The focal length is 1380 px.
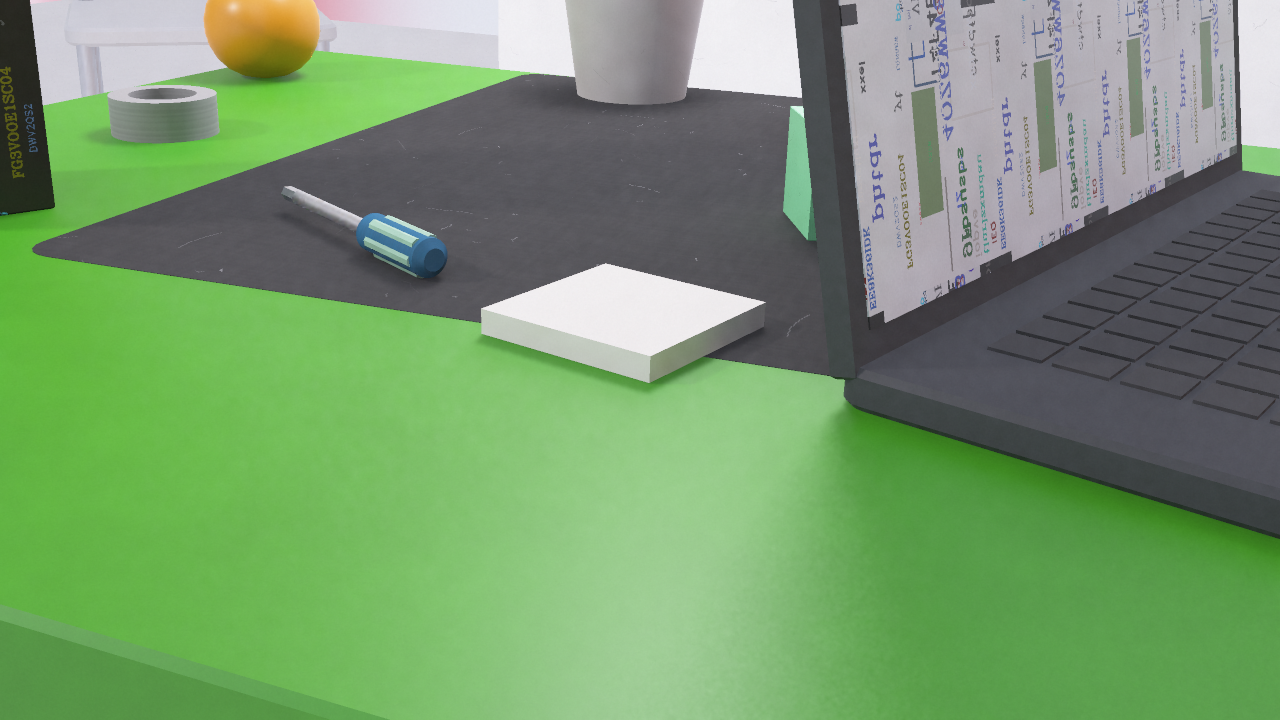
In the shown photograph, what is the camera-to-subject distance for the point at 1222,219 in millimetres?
530

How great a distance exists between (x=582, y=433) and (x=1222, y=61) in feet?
1.26

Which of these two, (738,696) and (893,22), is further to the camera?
(893,22)

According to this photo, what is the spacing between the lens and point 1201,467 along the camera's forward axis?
0.32 m

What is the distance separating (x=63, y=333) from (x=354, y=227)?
119mm

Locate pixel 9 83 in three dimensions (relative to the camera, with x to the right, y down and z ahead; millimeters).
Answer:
(-236, -103, 514)

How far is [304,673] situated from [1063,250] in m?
0.32

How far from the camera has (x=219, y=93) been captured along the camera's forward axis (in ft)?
2.56

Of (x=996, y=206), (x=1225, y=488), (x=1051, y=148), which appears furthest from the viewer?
(x=1051, y=148)

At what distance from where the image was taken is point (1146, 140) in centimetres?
52.5

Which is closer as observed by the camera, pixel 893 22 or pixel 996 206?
pixel 893 22

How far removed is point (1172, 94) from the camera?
0.55 metres

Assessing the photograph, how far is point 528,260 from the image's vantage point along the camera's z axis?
19.43 inches

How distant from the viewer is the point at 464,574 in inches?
11.19

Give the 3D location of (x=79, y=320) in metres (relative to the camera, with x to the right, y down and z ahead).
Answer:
(-0.171, -0.012, 0.420)

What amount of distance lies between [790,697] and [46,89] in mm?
4444

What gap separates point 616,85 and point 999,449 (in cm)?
48.2

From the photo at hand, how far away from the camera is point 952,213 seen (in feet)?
1.33

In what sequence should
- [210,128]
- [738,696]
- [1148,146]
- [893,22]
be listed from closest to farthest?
1. [738,696]
2. [893,22]
3. [1148,146]
4. [210,128]

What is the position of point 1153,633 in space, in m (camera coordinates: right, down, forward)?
(0.101, 0.054, 0.271)

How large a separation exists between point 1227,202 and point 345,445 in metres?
0.39

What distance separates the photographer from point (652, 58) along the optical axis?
776 millimetres

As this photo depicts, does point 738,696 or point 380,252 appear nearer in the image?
point 738,696
